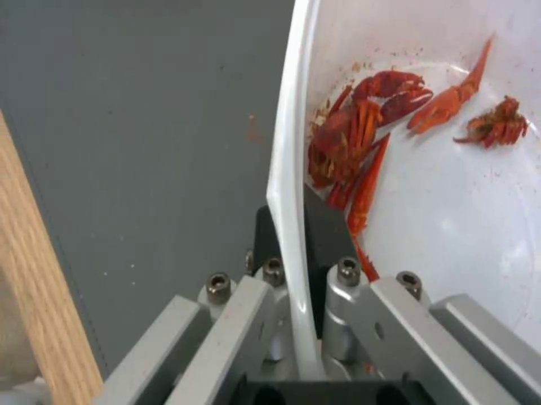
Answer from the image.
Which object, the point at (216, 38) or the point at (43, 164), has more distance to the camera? The farther one is the point at (216, 38).
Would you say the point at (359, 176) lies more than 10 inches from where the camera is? no
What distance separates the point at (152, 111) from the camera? The point at (152, 111) sits about 7.0 inches away.
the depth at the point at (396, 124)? It's 6.8 inches away.
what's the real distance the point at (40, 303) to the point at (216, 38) It's about 6.4 inches.
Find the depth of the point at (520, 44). The camera is 6.2 inches from the point at (520, 44).
